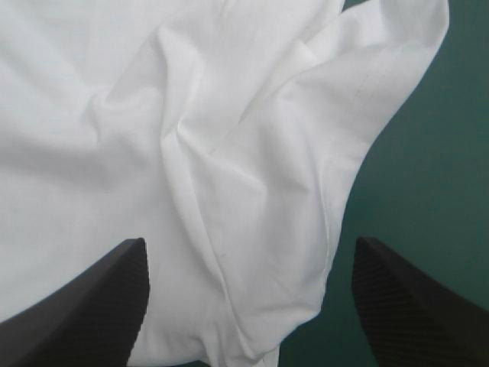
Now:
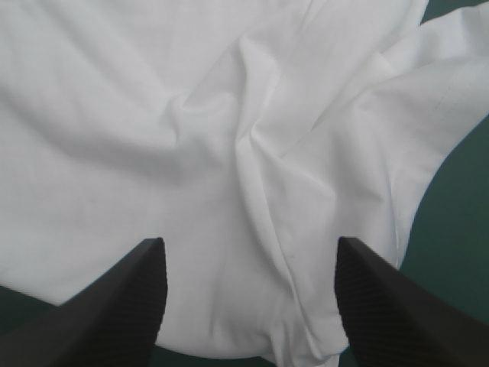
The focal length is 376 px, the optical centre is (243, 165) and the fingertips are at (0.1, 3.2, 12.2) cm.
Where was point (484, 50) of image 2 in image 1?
[402, 36]
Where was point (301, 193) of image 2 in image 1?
[231, 189]
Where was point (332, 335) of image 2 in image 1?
[264, 332]
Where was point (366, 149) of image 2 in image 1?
[291, 140]
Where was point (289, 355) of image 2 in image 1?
[223, 357]
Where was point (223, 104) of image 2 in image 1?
[146, 99]
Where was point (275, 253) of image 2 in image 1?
[206, 252]
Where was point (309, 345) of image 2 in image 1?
[241, 345]
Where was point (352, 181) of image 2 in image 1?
[280, 174]
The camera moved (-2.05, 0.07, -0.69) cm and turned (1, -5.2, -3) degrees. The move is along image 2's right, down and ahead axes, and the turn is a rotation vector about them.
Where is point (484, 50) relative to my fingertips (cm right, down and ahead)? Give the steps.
Same point in image 1: (402, 36)
Lens distortion: small
With the camera's turn undone = (402, 36) rotated by (-1, 5.2, 3) degrees = (450, 47)
Disparity in x = 450 - 484 = -34 px
Pixels from centre = 450 - 243 = 207 px
Depth = (focal length · move right - pixels from centre · move ahead) / disparity = (376 · (-2.05) - 207 · (-0.69)) / (-34) = (-770.8 - (-142.83)) / (-34) = -627.97 / (-34) = 18.5 cm
Right of the camera ≈ 11.7 cm
Down from the camera ≈ -5.6 cm
Offset = (right, down, depth) - fingertips = (11.7, -5.6, 18.5) - (0.1, 3.2, 12.2) = (11.6, -8.8, 6.3) cm
Between the fingers? no
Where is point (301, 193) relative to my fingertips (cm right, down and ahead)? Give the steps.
Same point in image 1: (231, 189)
Lens distortion: small
With the camera's turn undone = (231, 189) rotated by (-1, 5.2, 3) degrees = (264, 196)
Disparity in x = 264 - 301 = -37 px
Pixels from centre = 264 - 243 = 21 px
Depth = (focal length · move right - pixels from centre · move ahead) / disparity = (376 · (-2.05) - 21 · (-0.69)) / (-37) = (-770.8 - (-14.49)) / (-37) = -756.31 / (-37) = 20.4 cm
Right of the camera = (x - centre x) · depth / focal length = (301 - 243) · 20.4 / 376 = 3.1 cm
Down from the camera = (y - centre y) · depth / focal length = (193 - 165) · 20.4 / 376 = 1.5 cm
Offset = (right, down, depth) - fingertips = (3.1, 1.5, 20.4) - (0.1, 3.2, 12.2) = (3.0, -1.7, 8.2) cm
Between the fingers? no
